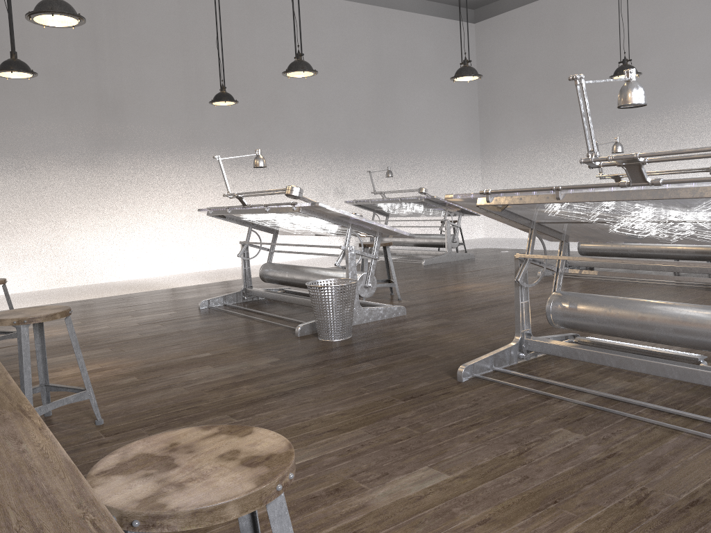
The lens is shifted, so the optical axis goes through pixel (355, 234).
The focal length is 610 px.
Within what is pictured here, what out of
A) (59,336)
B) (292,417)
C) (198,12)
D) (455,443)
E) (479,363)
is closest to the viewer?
(455,443)

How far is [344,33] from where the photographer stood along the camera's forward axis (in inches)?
416

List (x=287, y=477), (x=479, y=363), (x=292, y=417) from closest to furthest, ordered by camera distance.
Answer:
1. (x=287, y=477)
2. (x=292, y=417)
3. (x=479, y=363)

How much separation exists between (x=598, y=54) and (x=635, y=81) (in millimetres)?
8762

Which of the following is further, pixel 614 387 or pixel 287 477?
pixel 614 387

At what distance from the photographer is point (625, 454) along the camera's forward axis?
208cm

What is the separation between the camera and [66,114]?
7.97m

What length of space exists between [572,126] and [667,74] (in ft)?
5.87

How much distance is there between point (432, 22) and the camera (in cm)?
1179

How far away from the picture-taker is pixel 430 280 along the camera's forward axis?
6694 millimetres

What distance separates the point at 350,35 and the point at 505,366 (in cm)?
857

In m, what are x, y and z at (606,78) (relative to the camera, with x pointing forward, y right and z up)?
(10.29, 4.20, 2.62)

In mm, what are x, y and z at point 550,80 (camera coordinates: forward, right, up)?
(11162, 3535, 2801)

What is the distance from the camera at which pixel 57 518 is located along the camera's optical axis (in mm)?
500

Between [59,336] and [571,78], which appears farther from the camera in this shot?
[59,336]

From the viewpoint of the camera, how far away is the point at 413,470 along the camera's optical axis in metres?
2.04

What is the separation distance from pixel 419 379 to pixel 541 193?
1099 millimetres

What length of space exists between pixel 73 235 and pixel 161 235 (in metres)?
1.15

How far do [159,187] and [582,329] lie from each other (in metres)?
6.92

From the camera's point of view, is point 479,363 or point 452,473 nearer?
point 452,473

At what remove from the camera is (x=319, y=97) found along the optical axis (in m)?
10.3

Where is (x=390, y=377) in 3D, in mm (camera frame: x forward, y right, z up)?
(3118, 178, -728)

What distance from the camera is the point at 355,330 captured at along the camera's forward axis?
432cm
